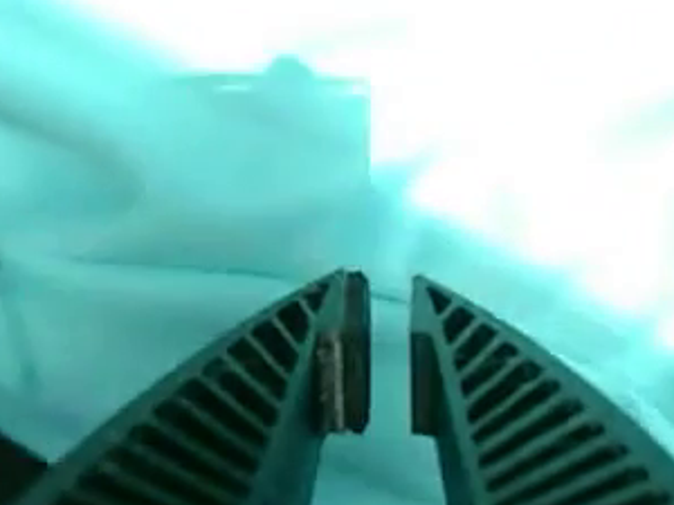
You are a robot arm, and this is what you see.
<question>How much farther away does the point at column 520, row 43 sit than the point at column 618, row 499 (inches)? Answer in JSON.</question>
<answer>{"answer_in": 2.7}</answer>
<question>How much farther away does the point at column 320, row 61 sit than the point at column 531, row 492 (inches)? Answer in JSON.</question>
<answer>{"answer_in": 2.6}</answer>
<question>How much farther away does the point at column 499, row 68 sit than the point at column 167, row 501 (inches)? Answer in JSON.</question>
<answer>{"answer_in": 2.6}</answer>
